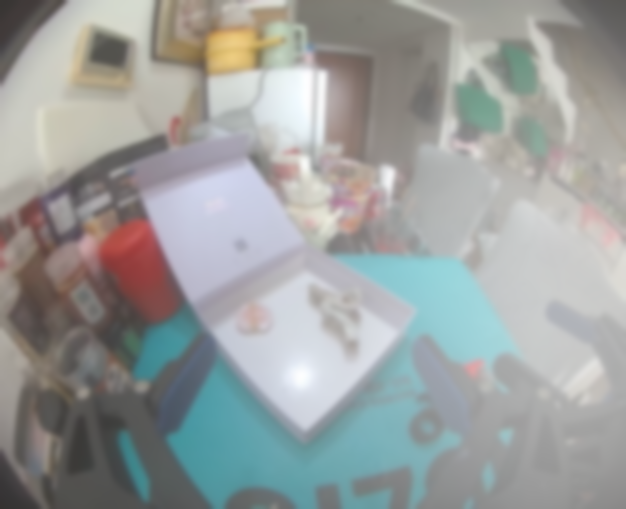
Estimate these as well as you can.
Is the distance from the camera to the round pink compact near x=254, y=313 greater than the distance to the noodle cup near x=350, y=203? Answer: No.
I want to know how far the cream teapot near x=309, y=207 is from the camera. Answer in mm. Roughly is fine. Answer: 416
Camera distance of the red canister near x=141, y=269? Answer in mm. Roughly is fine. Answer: 275
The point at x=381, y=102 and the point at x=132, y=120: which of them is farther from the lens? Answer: point at x=381, y=102
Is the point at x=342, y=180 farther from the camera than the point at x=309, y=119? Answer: No.
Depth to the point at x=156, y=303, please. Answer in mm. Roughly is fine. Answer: 312
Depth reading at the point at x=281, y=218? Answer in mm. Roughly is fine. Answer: 411
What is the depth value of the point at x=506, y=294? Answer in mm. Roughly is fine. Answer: 425
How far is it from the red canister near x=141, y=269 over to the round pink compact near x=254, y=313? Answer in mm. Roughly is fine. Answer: 181
